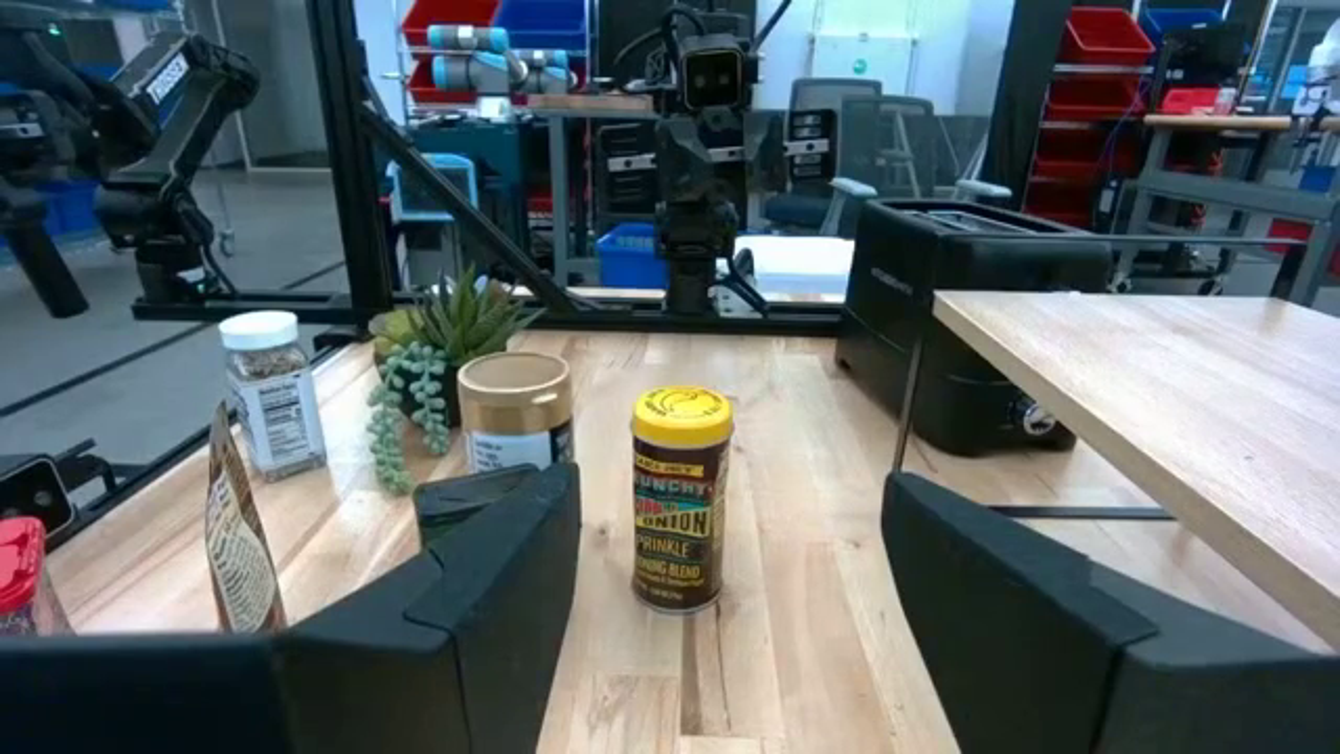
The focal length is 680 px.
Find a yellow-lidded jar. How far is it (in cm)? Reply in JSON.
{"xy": [681, 415], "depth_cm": 31.5}
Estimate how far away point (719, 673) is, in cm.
31.2
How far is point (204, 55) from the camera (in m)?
0.754
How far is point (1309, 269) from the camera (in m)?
2.819
